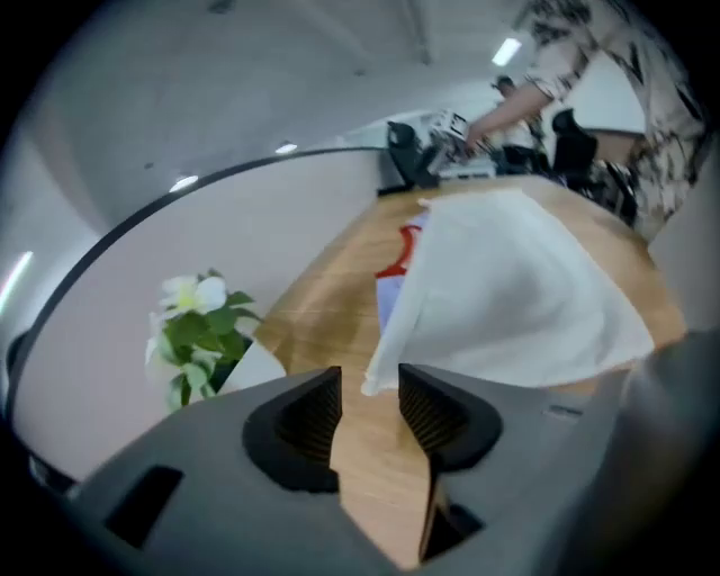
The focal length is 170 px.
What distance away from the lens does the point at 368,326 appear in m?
0.192

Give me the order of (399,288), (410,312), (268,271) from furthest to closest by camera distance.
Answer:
(268,271) → (399,288) → (410,312)

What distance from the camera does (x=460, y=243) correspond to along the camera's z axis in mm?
237

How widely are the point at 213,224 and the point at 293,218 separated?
0.166 metres

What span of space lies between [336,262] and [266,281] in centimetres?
14.3

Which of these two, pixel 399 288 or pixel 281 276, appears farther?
pixel 281 276

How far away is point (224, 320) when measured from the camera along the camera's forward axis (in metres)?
0.093

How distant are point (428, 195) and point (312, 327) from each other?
608 mm

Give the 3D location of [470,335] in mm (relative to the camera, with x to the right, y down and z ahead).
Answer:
(93, 46, 133)

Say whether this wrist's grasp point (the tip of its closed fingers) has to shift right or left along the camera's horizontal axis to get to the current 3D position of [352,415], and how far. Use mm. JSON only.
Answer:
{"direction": "left", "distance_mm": 19}

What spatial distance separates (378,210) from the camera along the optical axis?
0.573 m

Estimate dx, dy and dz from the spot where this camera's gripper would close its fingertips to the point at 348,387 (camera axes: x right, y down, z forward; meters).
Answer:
(-0.025, 0.042, 0.032)

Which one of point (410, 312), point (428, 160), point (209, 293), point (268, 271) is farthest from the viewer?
point (428, 160)

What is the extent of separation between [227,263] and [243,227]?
6.5 cm

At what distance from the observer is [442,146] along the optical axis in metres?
0.350

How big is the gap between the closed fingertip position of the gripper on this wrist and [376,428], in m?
0.059

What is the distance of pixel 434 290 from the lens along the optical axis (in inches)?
7.37

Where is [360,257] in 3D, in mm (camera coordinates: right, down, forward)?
(-11, -55, 333)

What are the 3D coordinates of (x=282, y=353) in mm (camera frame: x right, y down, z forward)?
(-108, 90, 197)

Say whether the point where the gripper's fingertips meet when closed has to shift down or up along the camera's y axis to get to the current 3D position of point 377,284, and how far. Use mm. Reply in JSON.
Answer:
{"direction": "up", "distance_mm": 54}

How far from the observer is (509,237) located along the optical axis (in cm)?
20.9

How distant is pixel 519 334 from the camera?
0.114 metres

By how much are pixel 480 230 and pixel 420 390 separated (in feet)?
0.917

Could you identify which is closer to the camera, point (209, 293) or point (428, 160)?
point (209, 293)

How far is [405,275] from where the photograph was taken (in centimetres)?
22.6

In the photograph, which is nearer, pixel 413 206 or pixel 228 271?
pixel 228 271

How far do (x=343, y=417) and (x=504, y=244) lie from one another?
289 millimetres
